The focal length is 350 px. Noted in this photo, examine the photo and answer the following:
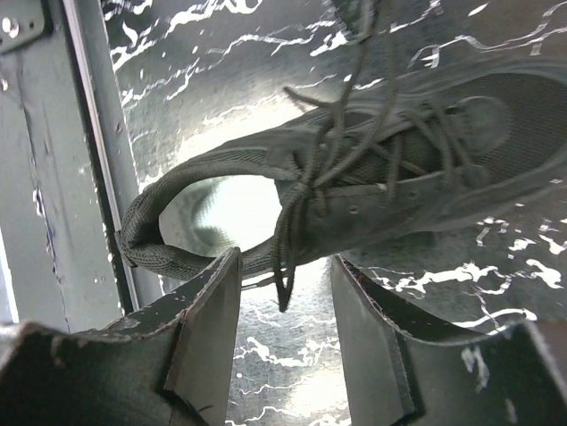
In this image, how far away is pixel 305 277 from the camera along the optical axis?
269 mm

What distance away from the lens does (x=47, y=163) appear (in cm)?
33.2

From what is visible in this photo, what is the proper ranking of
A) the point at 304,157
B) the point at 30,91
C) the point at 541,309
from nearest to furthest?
the point at 304,157 → the point at 541,309 → the point at 30,91

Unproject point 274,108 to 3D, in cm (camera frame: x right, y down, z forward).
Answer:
(-0.7, -8.2, 27.5)

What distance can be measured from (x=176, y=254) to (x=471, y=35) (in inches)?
9.46

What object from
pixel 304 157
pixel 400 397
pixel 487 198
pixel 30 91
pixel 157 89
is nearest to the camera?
pixel 400 397

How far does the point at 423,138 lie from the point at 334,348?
17.0 centimetres

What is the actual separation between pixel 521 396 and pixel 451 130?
0.16m

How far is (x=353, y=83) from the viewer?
255 millimetres

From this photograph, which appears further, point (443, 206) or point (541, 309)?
point (541, 309)

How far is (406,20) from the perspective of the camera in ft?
0.82

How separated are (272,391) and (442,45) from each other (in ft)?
0.94

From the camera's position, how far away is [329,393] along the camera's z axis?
264 millimetres

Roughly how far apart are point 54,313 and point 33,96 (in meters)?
0.21

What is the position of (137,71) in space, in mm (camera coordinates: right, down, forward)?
(-128, -125, 309)

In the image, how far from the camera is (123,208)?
1.041 feet

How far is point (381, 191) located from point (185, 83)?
0.699 ft

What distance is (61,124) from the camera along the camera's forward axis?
1.079 feet

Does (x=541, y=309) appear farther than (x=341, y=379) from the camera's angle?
No

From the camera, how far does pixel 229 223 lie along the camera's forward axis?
22.6 centimetres

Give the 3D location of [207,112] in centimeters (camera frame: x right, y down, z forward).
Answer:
(-6.3, -8.3, 29.0)

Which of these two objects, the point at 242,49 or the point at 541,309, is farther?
the point at 242,49

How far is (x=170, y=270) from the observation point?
0.18 meters
